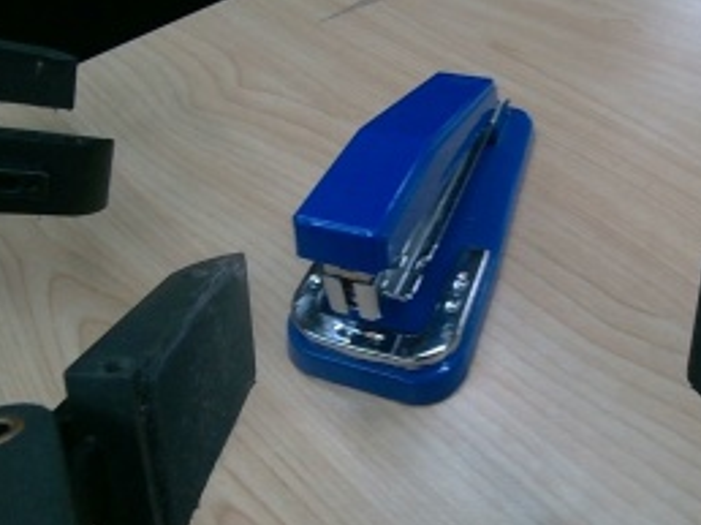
The stapler at (403, 213) — how long is it, in centimetres? Round it. Tell me briefly.
Answer: Judging from the image, the stapler at (403, 213) is about 11 cm long.
How far does the camera sit from the stapler at (403, 213), in centimetres? Round it. Tell me briefly.
Answer: The range from the camera to the stapler at (403, 213) is 15 cm.
